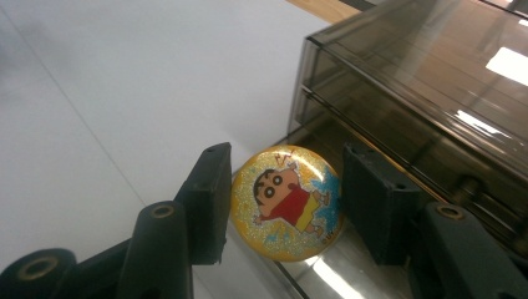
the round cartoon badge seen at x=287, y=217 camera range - 83 mm.
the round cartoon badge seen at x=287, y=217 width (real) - 33 mm.
